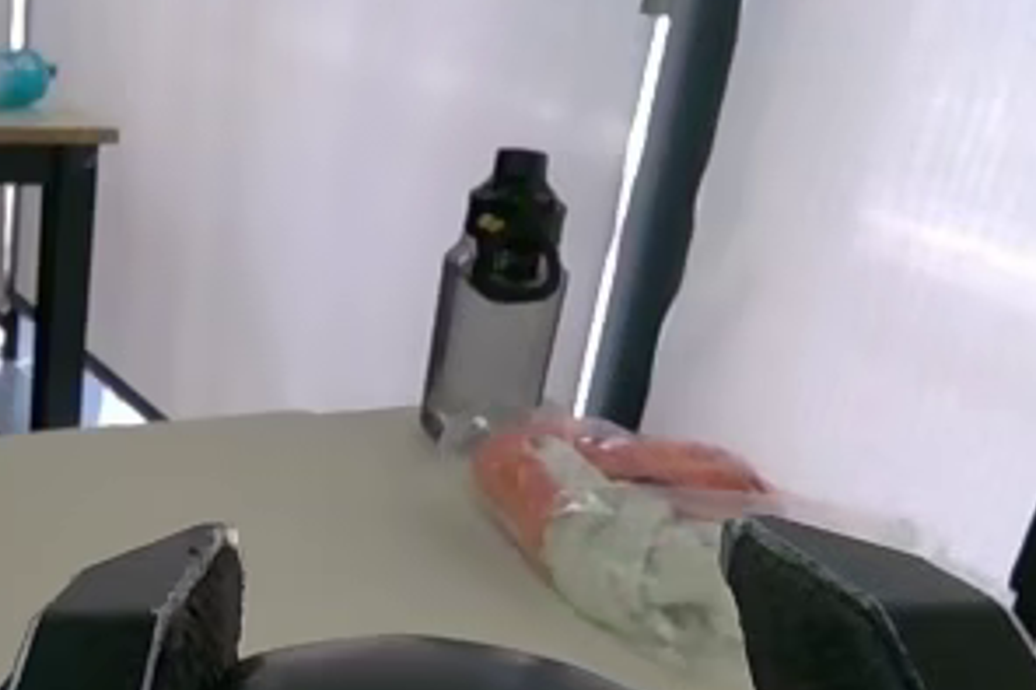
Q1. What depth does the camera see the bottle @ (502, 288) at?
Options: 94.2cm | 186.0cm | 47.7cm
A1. 94.2cm

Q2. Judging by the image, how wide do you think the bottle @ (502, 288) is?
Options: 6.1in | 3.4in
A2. 3.4in

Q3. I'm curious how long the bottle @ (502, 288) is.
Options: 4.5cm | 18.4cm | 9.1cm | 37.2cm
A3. 18.4cm

